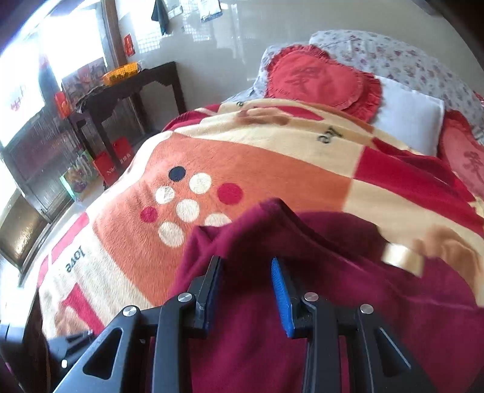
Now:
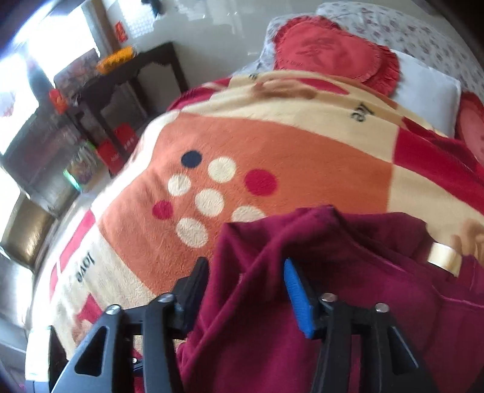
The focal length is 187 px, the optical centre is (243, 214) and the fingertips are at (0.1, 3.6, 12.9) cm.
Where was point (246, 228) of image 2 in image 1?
[213, 230]
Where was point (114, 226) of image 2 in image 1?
[106, 226]
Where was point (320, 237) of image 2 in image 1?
[271, 232]
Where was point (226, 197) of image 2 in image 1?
[201, 206]
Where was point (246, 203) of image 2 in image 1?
[217, 211]
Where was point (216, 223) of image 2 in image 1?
[191, 227]
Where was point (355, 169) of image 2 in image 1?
[315, 184]
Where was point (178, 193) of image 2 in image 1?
[163, 201]
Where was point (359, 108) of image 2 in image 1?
[328, 131]
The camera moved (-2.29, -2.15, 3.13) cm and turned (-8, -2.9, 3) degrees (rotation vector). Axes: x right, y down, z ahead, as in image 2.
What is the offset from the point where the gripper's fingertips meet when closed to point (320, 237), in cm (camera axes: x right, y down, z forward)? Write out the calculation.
Same point in image 1: (271, 232)
Lens distortion: too large to triangulate
Depth by eye ≈ 12.3 cm
Right of the camera ≈ 5.5 cm
Down from the camera ≈ 1.6 cm
Offset = (right, down, depth) − fingertips = (5.5, 1.6, 12.3) − (0.1, 3.6, 12.9) = (5.4, -2.0, -0.6) cm
If I closed now, would that point be between the fingertips? no
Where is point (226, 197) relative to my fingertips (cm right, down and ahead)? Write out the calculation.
Same point in image 1: (201, 206)
Lens distortion: small
With the camera's turn undone = (201, 206) rotated by (8, 2.9, -3) degrees = (209, 182)
Parallax in x = 209 − 226 = -17 px
Pixels from centre = 209 − 243 = -34 px
Depth = (focal length × move right − pixels from centre × move ahead) ÷ parallax = (187 × (-2.29) − (-34) × 3.13) ÷ (-17) = (-428.23 − (-106.42)) ÷ (-17) = -321.81 ÷ (-17) = 18.9 cm
Right of the camera = (x − centre x) × depth ÷ focal length = (226 − 243) × 18.9 ÷ 187 = -1.7 cm
Down from the camera = (y − centre y) × depth ÷ focal length = (197 − 214) × 18.9 ÷ 187 = -1.7 cm
Offset = (right, down, depth) − fingertips = (-1.7, -1.7, 18.9) − (0.1, 3.6, 12.9) = (-1.8, -5.3, 6.0) cm
If I closed now, would that point be between the fingertips? no
